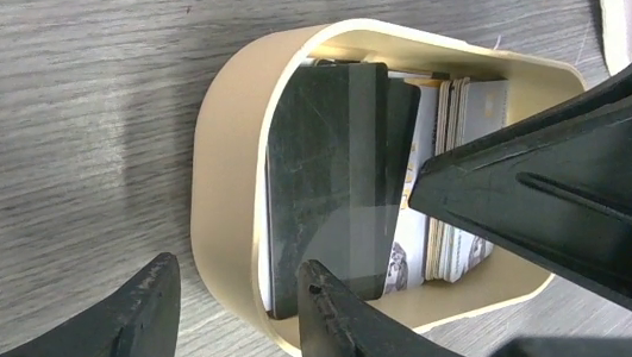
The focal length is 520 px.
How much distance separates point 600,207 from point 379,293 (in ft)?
0.269

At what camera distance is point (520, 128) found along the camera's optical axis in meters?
0.180

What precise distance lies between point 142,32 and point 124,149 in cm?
3.5

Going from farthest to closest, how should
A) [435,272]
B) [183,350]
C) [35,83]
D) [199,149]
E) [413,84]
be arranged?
1. [435,272]
2. [413,84]
3. [183,350]
4. [199,149]
5. [35,83]

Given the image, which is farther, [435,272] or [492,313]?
[492,313]

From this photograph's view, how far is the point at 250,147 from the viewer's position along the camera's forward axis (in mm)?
130

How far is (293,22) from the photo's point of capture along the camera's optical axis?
18.3 cm

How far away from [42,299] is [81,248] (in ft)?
0.059

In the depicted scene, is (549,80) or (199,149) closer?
(199,149)

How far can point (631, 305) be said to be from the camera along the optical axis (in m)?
0.162

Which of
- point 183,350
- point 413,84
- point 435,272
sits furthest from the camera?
point 435,272

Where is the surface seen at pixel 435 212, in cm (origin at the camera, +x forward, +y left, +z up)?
(18.7, -4.1, -1.2)

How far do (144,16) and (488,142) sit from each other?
0.383ft

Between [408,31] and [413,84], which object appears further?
[413,84]

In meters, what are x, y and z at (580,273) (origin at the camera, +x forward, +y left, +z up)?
(0.170, -0.081, -0.030)

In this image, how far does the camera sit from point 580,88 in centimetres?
23.9

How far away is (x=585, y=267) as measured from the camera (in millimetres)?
173

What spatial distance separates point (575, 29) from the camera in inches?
12.58

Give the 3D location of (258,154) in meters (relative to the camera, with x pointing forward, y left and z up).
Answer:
(0.128, 0.015, 0.006)

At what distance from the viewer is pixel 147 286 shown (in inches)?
4.28

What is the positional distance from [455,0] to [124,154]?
166mm

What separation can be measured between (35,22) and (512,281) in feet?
0.706

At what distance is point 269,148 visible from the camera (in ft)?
0.529
